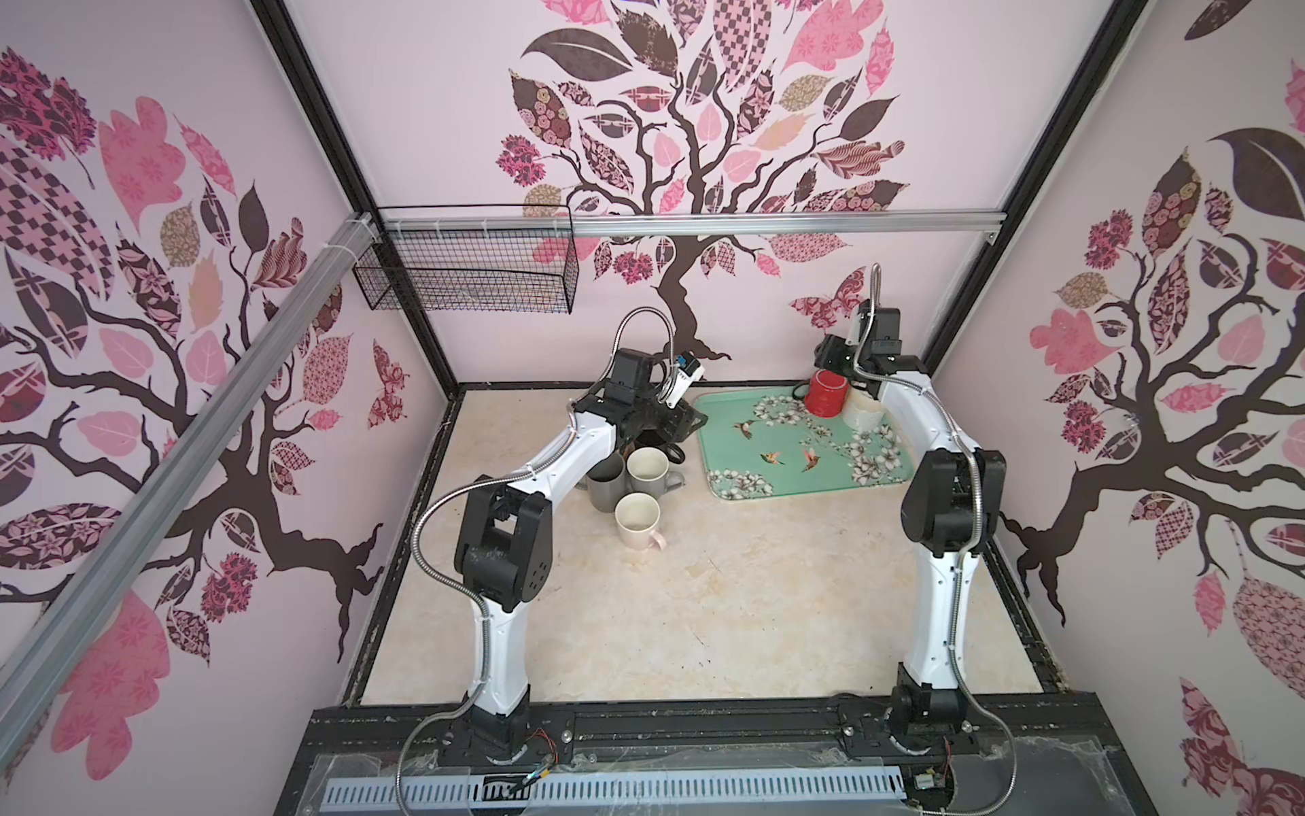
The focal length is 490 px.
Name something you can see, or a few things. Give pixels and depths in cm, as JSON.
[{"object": "black wire basket", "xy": [535, 249], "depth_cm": 95.4}]
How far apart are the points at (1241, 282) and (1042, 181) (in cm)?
39.4
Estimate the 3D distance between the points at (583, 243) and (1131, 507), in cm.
101.4
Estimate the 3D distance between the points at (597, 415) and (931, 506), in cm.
44.2
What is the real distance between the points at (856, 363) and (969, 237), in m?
0.483
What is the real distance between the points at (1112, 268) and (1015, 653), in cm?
63.7
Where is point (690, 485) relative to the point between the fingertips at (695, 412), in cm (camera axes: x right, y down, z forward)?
-0.3, 15.1, 11.7
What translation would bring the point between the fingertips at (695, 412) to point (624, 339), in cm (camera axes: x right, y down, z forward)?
-11.7, -10.3, -18.4
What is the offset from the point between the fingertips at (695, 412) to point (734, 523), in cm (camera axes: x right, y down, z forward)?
8.2, 22.0, 6.4
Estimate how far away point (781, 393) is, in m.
1.206
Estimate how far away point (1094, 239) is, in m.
0.775
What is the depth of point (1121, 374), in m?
0.736
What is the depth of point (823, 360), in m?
0.930
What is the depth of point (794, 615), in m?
0.878
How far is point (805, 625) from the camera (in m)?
0.869
